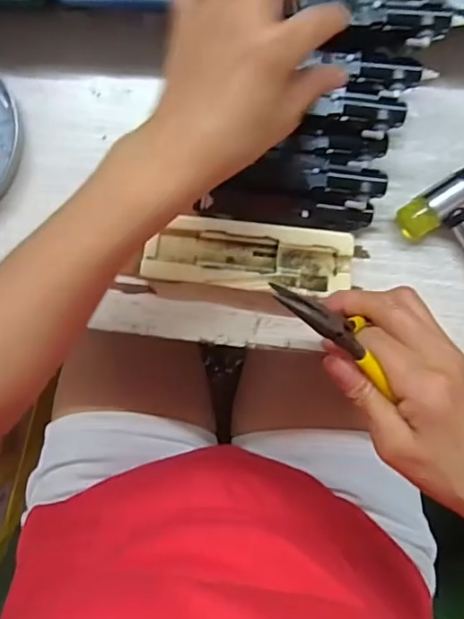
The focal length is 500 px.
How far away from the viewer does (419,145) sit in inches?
13.97

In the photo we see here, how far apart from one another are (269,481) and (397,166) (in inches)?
10.27

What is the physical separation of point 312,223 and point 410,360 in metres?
0.123

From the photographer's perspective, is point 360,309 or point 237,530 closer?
point 360,309

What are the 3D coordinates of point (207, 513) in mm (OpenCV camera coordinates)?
(-17, 134, 363)

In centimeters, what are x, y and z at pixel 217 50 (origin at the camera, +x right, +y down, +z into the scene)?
(-0.7, -11.9, 21.6)

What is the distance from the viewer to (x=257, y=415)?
1.737ft

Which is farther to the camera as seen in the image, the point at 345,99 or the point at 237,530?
the point at 237,530

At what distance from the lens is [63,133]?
354 millimetres

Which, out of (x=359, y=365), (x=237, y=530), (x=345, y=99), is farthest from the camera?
(x=237, y=530)

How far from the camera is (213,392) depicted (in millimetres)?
562

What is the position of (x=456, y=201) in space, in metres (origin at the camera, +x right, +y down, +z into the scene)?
(0.149, -0.072, 0.331)

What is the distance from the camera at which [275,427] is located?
524 mm

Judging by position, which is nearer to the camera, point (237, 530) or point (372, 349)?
point (372, 349)

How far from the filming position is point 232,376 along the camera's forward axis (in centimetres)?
56.7

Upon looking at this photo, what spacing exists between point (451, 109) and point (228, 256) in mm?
195

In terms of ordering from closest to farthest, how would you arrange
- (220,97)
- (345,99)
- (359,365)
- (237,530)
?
1. (220,97)
2. (359,365)
3. (345,99)
4. (237,530)

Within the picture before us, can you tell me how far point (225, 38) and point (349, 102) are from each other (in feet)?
0.361

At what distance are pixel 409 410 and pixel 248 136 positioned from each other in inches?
6.04

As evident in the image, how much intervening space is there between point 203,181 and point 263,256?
0.118 metres

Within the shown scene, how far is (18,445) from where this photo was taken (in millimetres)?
661

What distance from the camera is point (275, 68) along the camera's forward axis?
215 mm

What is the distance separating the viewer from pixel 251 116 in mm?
222
